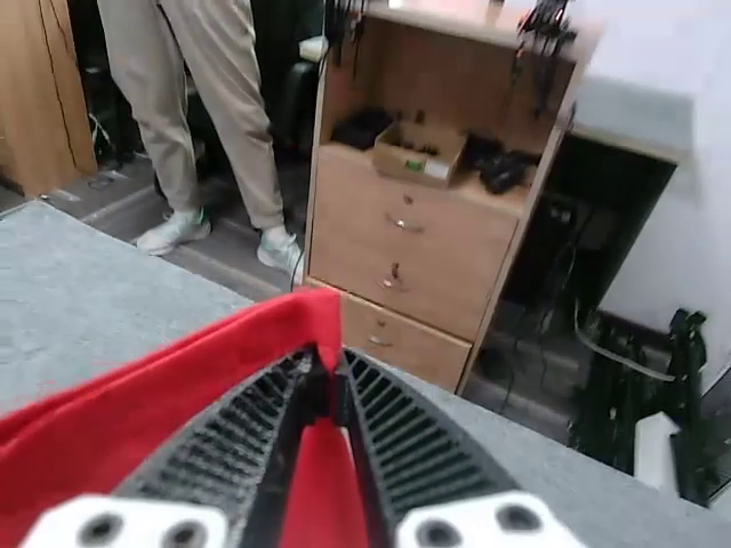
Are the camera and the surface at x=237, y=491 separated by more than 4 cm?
yes

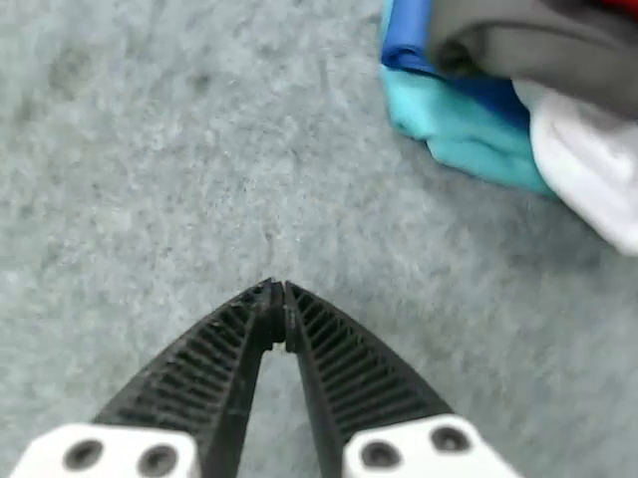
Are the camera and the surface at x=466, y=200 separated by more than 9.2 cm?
yes

